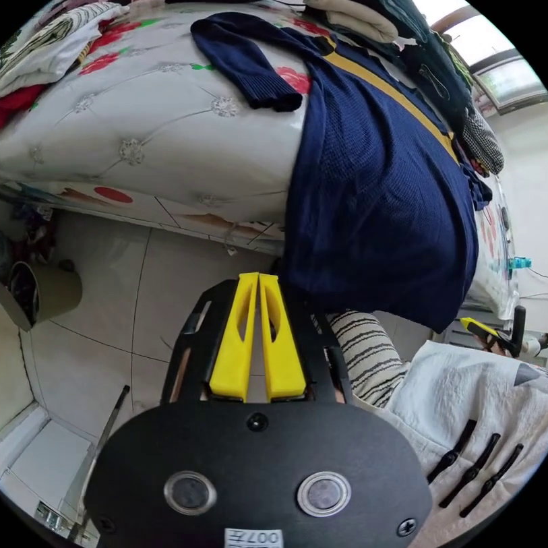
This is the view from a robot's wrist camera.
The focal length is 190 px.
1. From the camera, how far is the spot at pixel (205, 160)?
144 mm.
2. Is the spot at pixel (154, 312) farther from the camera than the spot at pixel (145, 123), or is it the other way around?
The spot at pixel (154, 312).
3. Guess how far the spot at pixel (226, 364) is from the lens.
67 mm.
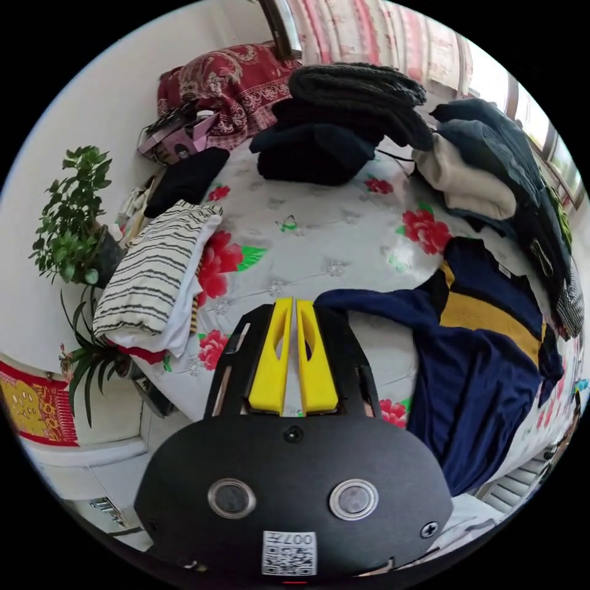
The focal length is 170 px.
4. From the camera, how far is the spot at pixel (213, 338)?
326 mm.
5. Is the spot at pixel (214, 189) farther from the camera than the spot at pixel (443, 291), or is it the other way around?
The spot at pixel (214, 189).
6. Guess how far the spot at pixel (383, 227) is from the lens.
347 mm.
